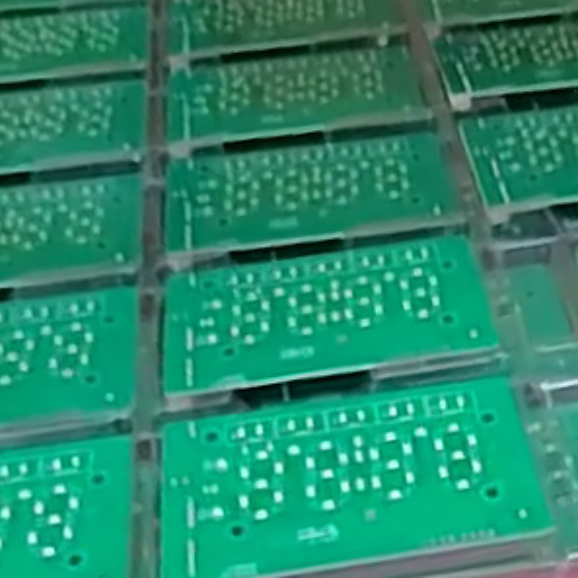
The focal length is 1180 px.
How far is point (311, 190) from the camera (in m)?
0.451
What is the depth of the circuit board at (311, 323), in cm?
39.1
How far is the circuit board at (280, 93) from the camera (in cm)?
50.9
